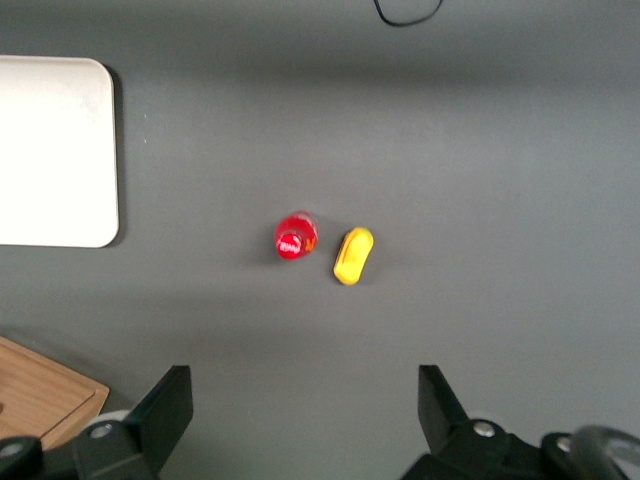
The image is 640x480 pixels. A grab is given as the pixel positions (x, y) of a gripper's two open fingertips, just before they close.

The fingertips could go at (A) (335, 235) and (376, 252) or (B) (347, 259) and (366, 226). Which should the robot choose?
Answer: A

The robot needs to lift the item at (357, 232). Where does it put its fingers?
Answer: [[333, 246], [369, 261]]

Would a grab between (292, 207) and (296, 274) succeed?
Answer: Yes

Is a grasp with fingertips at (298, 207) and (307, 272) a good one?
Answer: Yes

